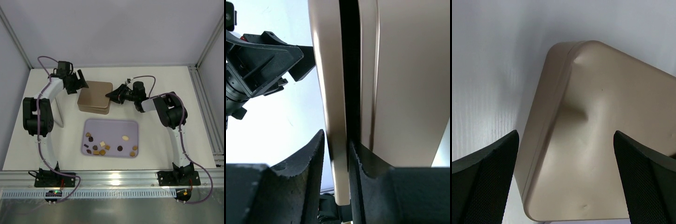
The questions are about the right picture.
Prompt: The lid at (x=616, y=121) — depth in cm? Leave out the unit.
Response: 17.7

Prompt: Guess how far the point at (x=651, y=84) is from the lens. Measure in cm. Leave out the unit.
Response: 18.1

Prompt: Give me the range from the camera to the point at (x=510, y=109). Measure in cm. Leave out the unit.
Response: 20.5

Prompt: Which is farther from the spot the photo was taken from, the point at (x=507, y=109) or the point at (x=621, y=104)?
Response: point at (x=507, y=109)

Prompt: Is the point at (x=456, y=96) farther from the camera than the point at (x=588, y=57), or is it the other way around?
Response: point at (x=456, y=96)

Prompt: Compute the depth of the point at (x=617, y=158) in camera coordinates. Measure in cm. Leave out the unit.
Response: 13.4

